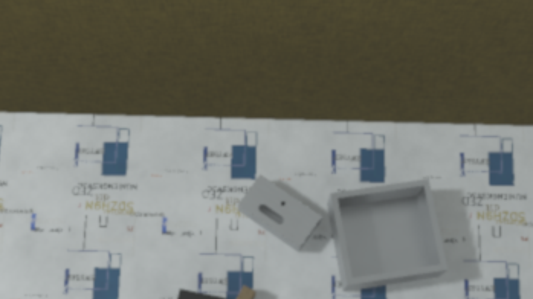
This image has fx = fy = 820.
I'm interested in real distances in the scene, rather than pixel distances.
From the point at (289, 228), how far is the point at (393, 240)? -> about 5.6 inches
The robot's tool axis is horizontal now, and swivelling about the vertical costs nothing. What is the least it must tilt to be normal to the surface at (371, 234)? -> about 90°
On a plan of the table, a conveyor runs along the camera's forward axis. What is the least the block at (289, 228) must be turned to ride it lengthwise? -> about 57°
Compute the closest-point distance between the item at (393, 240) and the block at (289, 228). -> about 0.5 inches
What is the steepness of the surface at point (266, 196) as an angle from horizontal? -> about 1°
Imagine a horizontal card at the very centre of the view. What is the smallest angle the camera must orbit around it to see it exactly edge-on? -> about 71°
